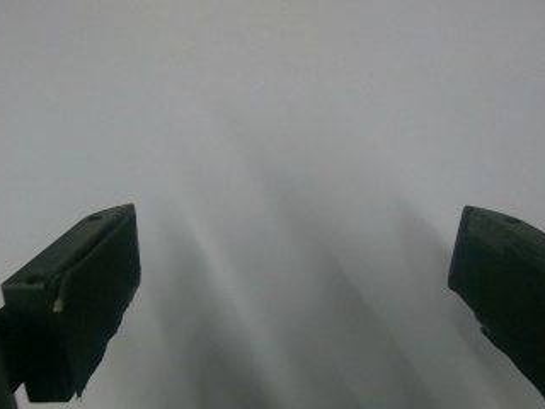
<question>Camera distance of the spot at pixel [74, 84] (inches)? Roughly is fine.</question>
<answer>Estimated at 7in.</answer>
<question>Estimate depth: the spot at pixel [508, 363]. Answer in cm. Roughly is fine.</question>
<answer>12cm or so.</answer>
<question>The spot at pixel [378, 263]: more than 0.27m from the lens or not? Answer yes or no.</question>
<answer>No.</answer>
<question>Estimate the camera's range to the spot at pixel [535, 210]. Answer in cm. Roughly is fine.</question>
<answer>Maybe 15cm.</answer>
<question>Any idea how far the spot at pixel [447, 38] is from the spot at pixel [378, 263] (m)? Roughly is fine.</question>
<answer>They're about 0.13m apart.</answer>
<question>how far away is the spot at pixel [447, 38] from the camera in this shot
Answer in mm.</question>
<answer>That's 193mm.</answer>
